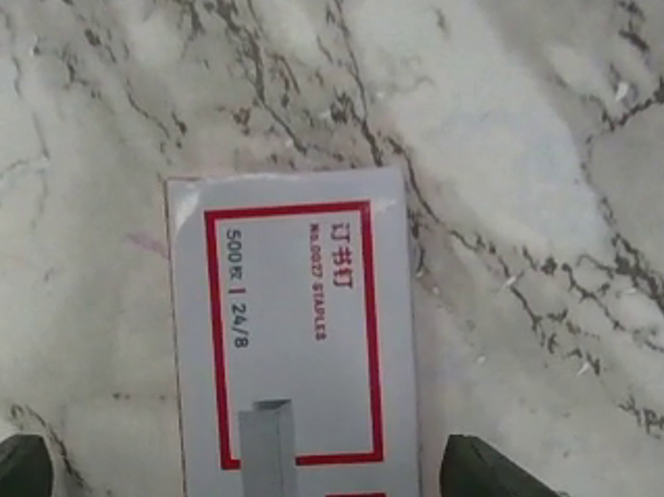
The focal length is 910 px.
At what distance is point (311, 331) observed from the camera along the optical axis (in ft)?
0.490

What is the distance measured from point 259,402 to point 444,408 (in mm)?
33

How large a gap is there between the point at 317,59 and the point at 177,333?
53mm

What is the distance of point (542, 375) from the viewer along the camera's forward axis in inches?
6.22

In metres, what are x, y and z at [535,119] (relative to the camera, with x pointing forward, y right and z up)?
(0.160, 0.035, 0.022)

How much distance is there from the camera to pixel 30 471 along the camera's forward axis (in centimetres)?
12.9

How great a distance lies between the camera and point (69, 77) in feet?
0.522

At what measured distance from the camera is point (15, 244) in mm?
158

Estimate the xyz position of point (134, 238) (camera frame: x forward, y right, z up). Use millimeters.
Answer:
(158, -35, 2)

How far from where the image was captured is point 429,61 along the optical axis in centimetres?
16.0

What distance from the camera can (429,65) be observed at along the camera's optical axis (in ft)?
0.525

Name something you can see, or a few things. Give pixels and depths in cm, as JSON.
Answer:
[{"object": "red-and-white staple box", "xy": [292, 377], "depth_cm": 14.9}]

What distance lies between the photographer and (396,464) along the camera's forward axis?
0.148m

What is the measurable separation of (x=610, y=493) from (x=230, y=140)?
0.298 ft

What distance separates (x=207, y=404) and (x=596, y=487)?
0.070m
